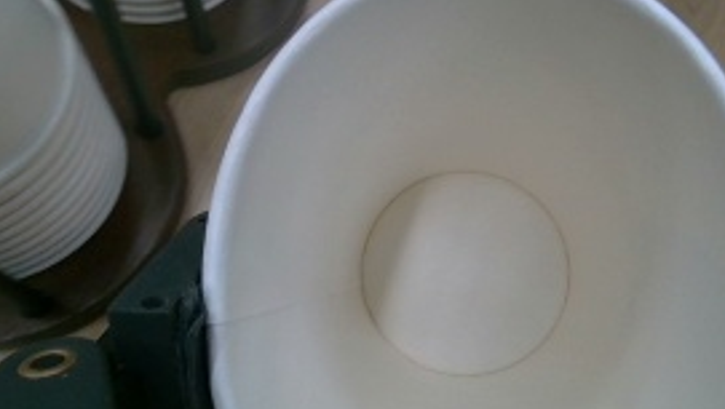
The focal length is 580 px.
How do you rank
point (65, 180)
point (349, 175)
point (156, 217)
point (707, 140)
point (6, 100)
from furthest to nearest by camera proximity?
point (156, 217) > point (65, 180) > point (6, 100) > point (349, 175) > point (707, 140)

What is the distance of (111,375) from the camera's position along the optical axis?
0.065 m

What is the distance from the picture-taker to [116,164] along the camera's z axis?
0.178 m

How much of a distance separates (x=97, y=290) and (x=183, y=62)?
0.083m

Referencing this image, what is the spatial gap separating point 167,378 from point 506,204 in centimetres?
7.8

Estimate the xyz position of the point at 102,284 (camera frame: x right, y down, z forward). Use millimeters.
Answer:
(-76, 24, 173)

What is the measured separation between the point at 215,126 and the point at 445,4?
14.6cm

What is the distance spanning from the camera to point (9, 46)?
12.5 centimetres

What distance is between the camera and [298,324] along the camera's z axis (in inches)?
3.57

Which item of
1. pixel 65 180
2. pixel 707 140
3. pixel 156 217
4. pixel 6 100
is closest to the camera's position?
pixel 707 140

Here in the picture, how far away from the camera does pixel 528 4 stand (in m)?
0.079

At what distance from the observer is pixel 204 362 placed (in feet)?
0.238

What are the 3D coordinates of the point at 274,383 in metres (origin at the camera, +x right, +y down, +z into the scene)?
(-0.012, 0.025, 0.080)

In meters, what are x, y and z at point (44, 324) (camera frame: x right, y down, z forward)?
(-0.090, 0.034, 0.168)

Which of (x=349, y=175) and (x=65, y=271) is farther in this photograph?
(x=65, y=271)

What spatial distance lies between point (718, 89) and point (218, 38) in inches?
7.08

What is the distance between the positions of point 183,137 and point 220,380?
15.0 centimetres

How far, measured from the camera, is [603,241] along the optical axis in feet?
0.314

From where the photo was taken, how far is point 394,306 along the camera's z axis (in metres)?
0.125

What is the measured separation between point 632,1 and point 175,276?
0.216ft

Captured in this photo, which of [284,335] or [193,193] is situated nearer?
[284,335]

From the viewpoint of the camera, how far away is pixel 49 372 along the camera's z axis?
0.209 ft
